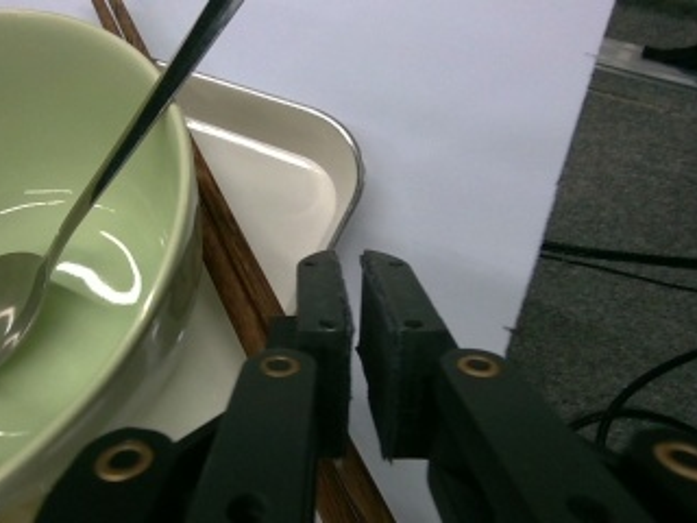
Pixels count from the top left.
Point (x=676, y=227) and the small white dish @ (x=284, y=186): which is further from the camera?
It's point (x=676, y=227).
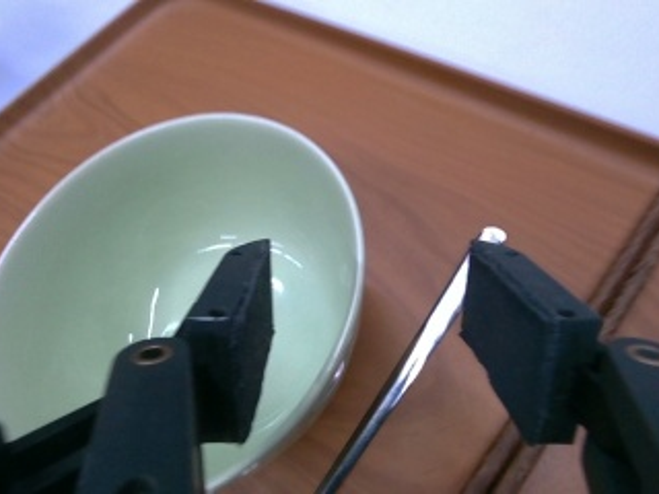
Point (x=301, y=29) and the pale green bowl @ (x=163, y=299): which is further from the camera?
It's point (x=301, y=29).
